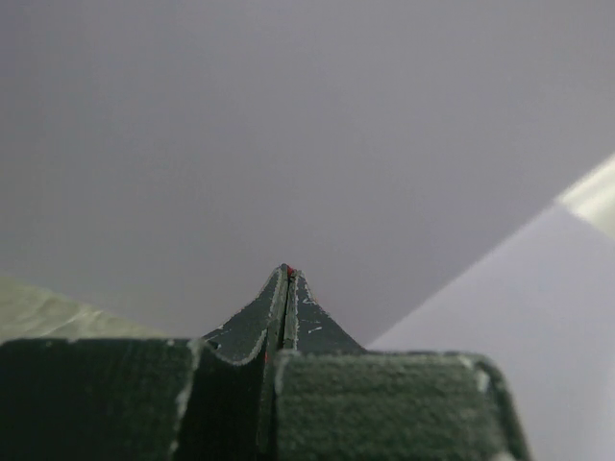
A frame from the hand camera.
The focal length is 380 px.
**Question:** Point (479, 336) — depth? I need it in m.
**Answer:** Approximately 0.908 meters.

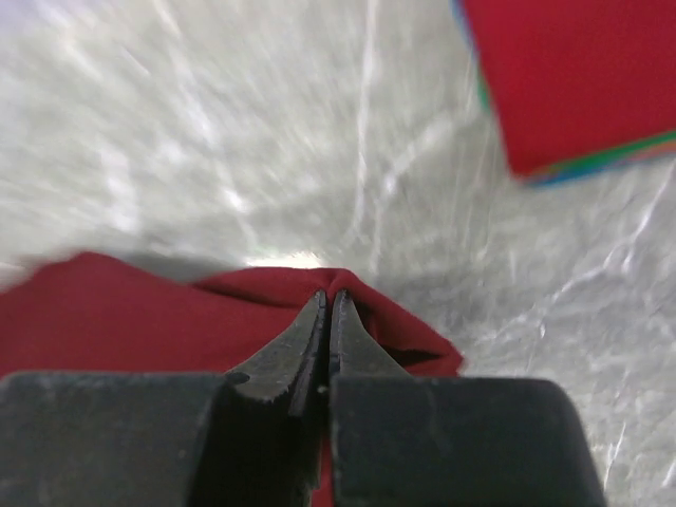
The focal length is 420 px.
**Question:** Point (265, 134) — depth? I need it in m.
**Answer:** Approximately 0.401 meters.

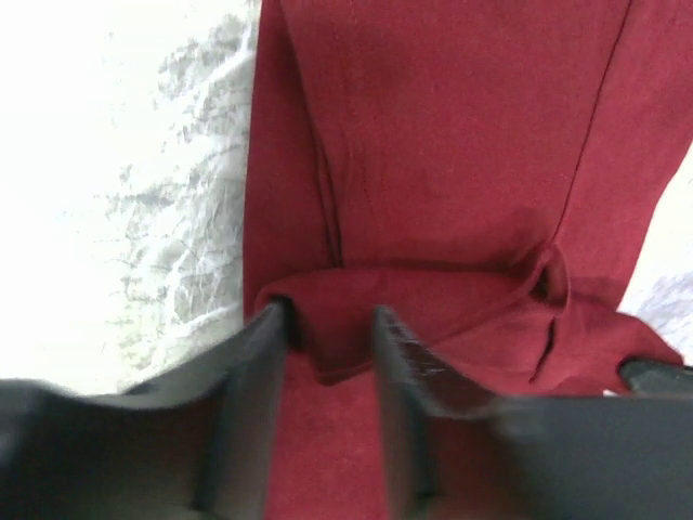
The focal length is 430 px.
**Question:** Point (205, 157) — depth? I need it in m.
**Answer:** Approximately 0.143 meters.

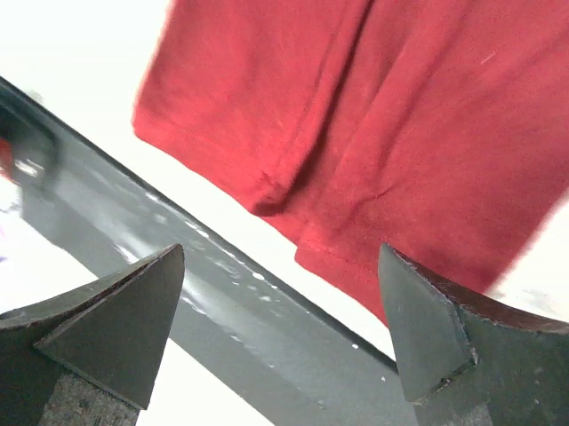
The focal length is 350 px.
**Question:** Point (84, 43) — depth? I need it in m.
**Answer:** Approximately 0.246 meters.

